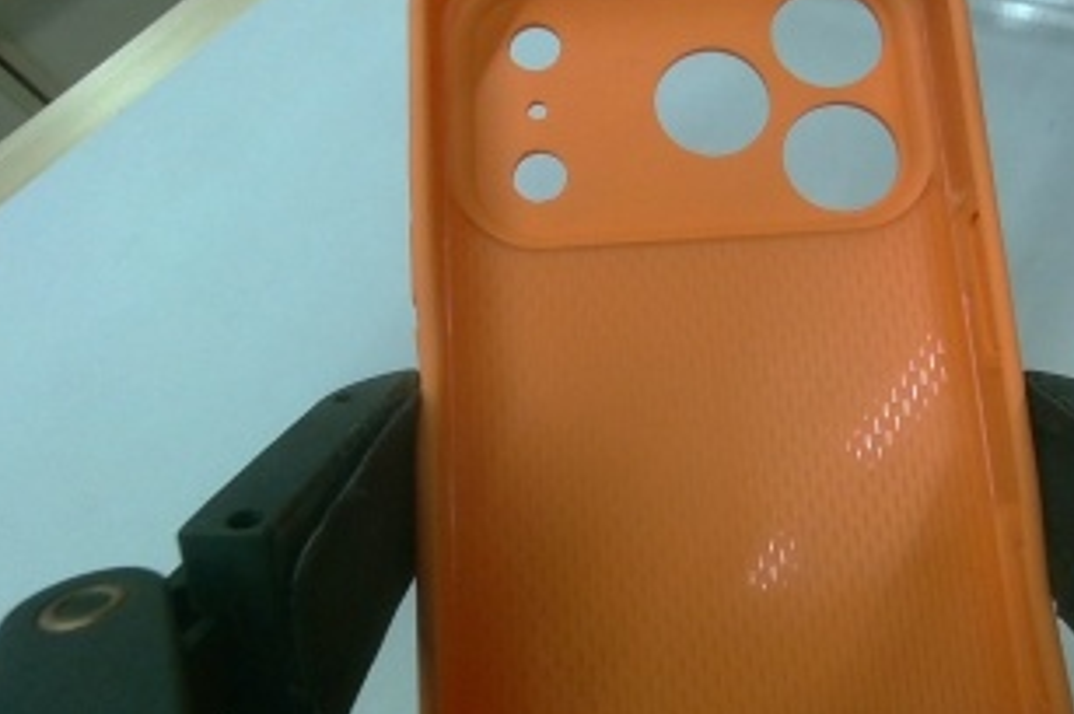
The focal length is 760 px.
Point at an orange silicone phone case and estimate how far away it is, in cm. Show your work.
Pixel: (732, 596)
Endpoints: (425, 367), (1020, 364)
Apparent size = √((1020 − 425)² + (367 − 364)²) = 595 px
Actual size ≈ 6.8 cm
Distance from the camera = focal length × actual size / apparent size = 760 × 6.8 / 595 = 8.7 cm
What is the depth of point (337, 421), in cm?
7.8
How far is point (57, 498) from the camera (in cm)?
22.2
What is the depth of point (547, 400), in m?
0.09
